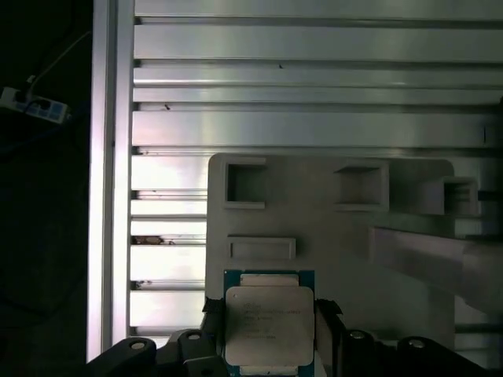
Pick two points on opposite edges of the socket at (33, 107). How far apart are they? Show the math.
Real size ≈ 6.8 cm
Edges: (31, 115), (37, 96)
Size in pixels = √((37 − 31)² + (115 − 96)²) = 20 px
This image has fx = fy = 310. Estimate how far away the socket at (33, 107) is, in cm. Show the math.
Distance from the camera = focal length × real size ÷ size in pixels = 310 × 6.8 ÷ 20 = 105.4 cm
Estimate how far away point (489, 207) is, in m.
0.280
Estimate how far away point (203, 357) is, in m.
0.098
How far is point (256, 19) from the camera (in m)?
0.284
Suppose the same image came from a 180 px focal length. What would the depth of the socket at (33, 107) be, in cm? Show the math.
Distance from the camera = focal length × real size ÷ size in pixels = 180 × 6.8 ÷ 20 = 61.2 cm
